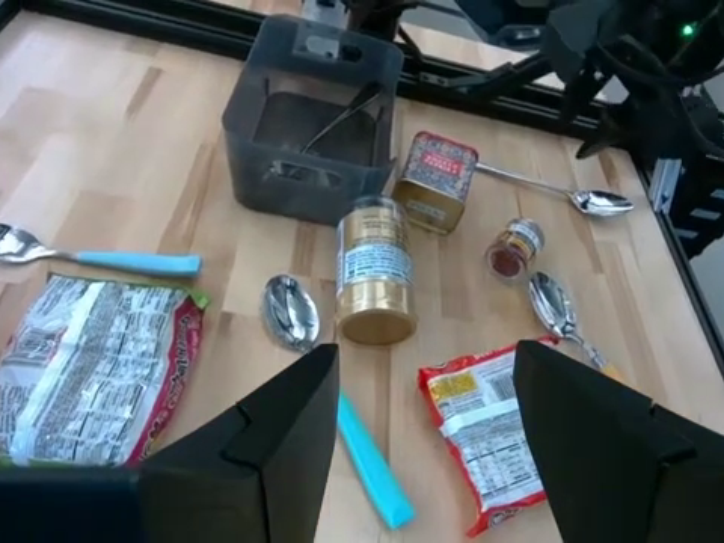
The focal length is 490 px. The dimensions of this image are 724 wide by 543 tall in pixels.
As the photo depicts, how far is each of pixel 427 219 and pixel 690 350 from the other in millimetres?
279

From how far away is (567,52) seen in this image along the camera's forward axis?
355 mm

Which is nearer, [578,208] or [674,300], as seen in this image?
[674,300]

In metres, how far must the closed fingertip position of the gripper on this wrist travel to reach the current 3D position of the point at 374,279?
0.239

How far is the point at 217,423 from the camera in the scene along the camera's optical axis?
0.229ft

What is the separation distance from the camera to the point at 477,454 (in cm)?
31.3

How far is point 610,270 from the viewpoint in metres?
0.489

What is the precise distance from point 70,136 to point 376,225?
0.288 metres

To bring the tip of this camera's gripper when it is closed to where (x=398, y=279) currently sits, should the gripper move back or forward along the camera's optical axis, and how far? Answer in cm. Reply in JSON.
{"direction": "forward", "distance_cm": 24.3}

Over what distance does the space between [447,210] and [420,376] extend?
0.547ft

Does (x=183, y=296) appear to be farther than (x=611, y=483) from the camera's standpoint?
Yes

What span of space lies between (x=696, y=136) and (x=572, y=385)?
1.173 feet

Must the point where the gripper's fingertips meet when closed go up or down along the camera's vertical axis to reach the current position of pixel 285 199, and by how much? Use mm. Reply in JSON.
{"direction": "up", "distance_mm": 80}

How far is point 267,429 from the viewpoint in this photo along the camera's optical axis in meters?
0.068

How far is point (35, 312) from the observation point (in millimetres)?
310

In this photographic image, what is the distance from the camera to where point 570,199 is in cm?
54.4

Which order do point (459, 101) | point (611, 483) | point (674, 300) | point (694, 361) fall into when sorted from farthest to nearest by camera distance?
point (459, 101) > point (674, 300) > point (694, 361) > point (611, 483)

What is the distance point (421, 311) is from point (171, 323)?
0.194 metres

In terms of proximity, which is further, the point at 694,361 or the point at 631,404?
the point at 694,361

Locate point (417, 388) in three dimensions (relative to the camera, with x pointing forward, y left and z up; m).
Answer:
(0.366, -0.042, -0.088)

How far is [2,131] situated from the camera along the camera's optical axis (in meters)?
0.427

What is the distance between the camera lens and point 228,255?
40.2 cm

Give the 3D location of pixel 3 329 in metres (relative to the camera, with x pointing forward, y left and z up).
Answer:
(0.330, 0.236, -0.038)

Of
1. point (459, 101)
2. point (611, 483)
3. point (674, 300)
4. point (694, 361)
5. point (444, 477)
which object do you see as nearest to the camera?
point (611, 483)

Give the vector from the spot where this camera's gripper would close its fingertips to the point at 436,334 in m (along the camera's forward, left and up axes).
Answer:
(0.290, -0.046, -0.031)

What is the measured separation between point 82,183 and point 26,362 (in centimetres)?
18.7

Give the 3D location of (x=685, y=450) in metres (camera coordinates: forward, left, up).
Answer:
(0.058, -0.040, -0.022)
